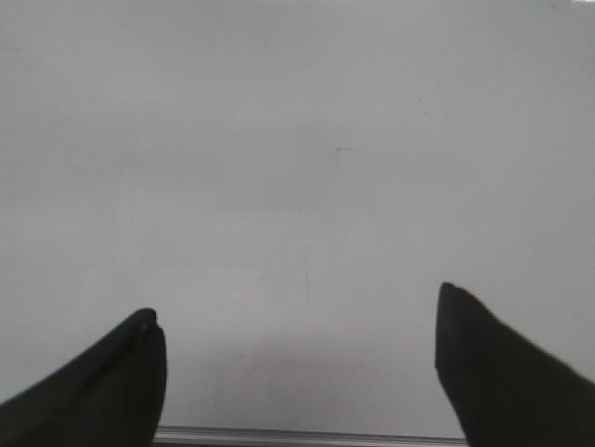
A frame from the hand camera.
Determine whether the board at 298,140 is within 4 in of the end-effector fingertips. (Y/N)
N.

